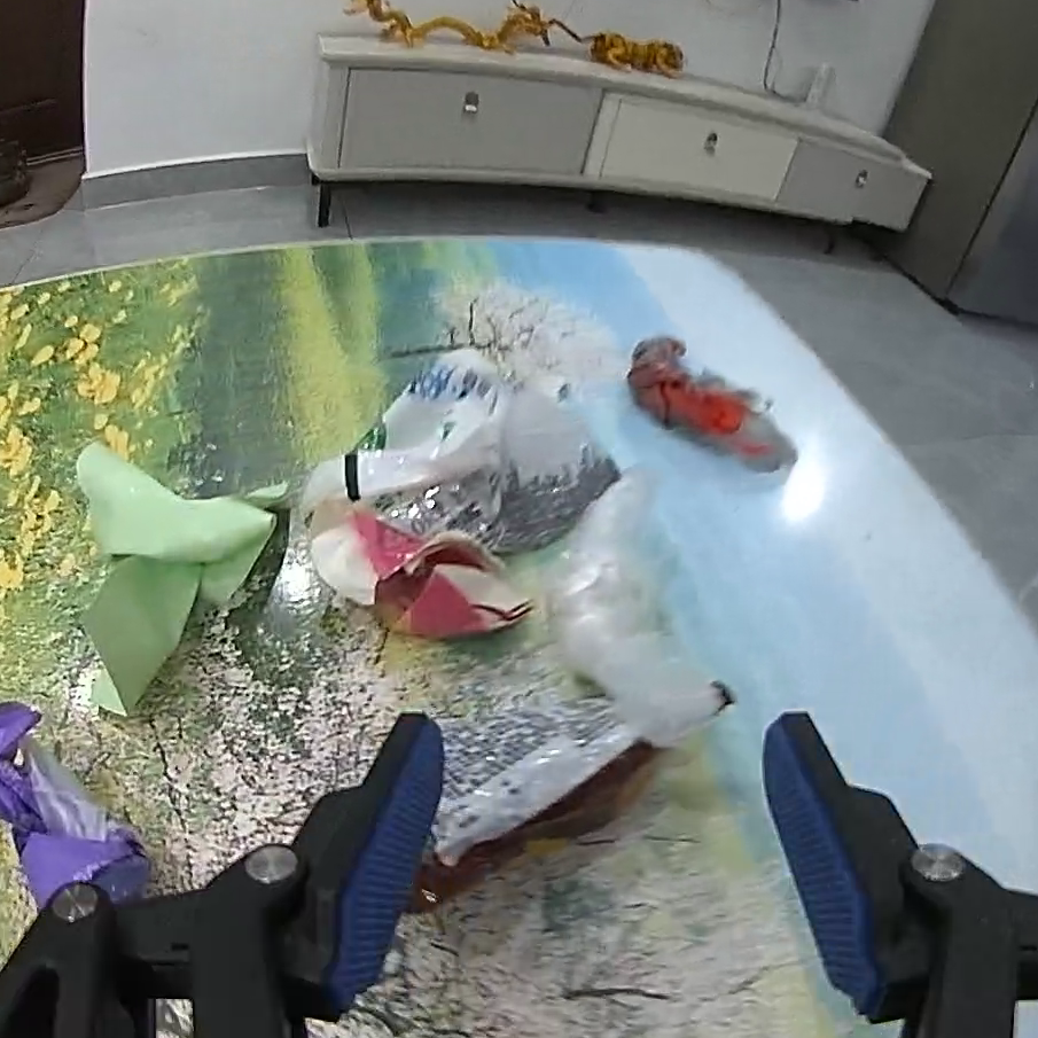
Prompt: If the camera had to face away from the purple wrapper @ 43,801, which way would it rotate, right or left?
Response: right

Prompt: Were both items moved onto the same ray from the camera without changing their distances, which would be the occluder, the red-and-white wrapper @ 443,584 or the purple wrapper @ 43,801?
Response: the purple wrapper

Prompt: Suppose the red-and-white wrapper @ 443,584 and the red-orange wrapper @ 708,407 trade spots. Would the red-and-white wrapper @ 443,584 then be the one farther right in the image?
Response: yes

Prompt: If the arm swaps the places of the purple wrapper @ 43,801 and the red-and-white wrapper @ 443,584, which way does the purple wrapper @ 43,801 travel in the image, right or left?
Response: right

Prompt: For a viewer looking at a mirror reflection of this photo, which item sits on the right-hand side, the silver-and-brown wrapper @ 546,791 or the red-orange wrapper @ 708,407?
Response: the silver-and-brown wrapper

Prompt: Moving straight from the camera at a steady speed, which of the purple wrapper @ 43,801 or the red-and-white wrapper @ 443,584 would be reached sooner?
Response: the purple wrapper

